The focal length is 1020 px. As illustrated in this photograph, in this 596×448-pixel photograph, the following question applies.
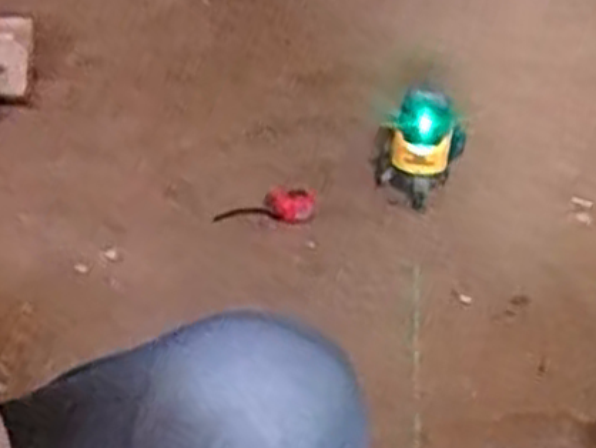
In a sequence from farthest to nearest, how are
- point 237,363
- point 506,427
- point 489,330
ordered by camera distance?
point 489,330
point 506,427
point 237,363

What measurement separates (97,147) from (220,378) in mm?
1327

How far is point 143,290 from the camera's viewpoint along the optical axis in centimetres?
144.2

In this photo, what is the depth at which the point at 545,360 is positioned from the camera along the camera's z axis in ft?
4.23

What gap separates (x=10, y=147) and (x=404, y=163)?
659 mm

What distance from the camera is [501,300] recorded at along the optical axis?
4.582ft

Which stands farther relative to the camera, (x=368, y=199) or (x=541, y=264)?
(x=368, y=199)

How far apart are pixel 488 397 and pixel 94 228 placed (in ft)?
2.15

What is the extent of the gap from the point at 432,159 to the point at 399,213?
0.10m

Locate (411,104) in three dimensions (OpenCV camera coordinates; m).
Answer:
(0.173, -0.181, 1.571)

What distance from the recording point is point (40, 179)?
5.505 ft

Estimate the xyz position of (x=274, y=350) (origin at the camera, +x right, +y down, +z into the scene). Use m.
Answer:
(-0.012, 0.062, 0.502)

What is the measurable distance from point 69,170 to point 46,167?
1.39 inches

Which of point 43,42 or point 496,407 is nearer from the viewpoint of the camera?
point 496,407

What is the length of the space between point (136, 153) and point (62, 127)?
155 mm

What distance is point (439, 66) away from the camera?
2.15 metres

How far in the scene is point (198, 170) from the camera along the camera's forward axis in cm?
166.6

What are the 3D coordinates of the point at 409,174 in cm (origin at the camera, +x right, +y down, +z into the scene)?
(17.0, -7.4, 155.1)

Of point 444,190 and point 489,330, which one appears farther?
point 444,190

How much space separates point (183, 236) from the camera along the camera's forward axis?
4.994 ft

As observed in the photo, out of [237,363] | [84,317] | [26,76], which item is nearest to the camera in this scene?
[237,363]

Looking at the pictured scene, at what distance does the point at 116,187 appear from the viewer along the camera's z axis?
1.66 meters

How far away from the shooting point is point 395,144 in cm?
158.8
